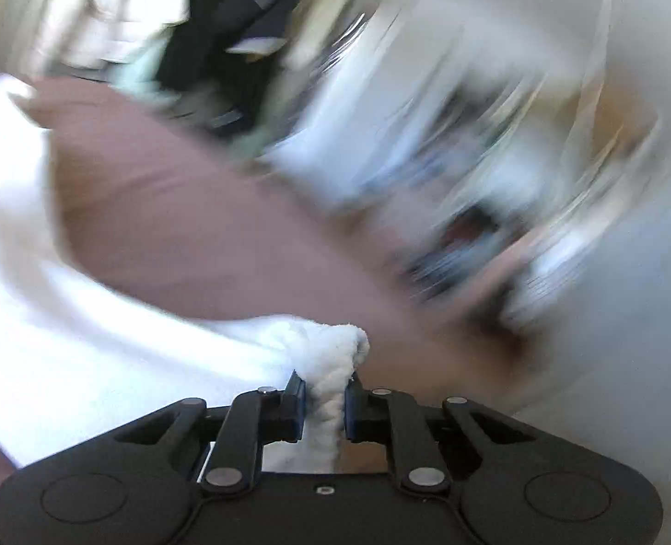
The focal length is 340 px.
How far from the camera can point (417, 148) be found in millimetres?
2608

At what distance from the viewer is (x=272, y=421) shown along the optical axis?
87 millimetres

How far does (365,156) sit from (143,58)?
6.712 feet

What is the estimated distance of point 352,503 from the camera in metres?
0.049

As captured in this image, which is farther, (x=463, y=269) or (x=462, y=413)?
(x=463, y=269)

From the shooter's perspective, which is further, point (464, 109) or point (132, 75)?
point (464, 109)

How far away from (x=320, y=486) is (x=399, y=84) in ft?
9.905

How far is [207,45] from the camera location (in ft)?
3.489

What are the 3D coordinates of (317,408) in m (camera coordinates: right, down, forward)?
(-0.006, 0.047, 0.114)

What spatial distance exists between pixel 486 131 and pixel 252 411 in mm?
2839

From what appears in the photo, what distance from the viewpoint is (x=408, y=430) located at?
0.074 m

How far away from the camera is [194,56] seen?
1.066 metres

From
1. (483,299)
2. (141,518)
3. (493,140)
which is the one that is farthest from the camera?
(493,140)

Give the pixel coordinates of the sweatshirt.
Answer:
(7, 257)

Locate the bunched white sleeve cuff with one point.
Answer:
(334,344)

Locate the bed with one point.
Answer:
[191,211]

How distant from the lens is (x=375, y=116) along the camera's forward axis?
2674mm

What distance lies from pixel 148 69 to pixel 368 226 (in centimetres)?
205.6

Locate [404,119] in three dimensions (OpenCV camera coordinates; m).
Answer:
(0.569, -1.255, 2.595)

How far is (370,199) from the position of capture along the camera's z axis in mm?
2777
